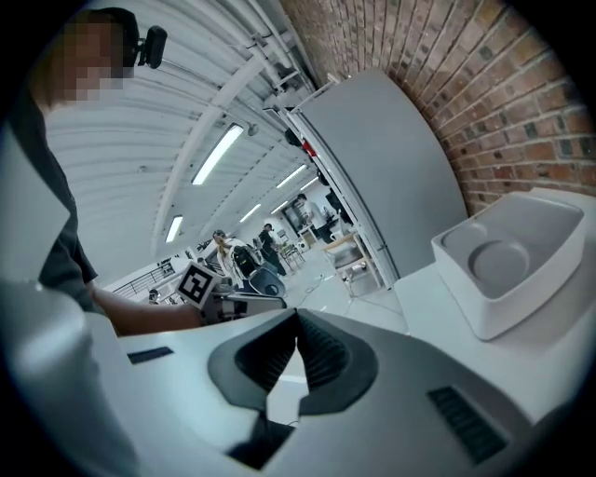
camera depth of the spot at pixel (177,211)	258.8 centimeters
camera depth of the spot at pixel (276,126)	229.0 centimeters
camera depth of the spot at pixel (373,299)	126.8 centimeters
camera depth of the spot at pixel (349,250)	164.9 centimeters
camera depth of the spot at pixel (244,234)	393.1 centimeters
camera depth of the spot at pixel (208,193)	290.6 centimeters
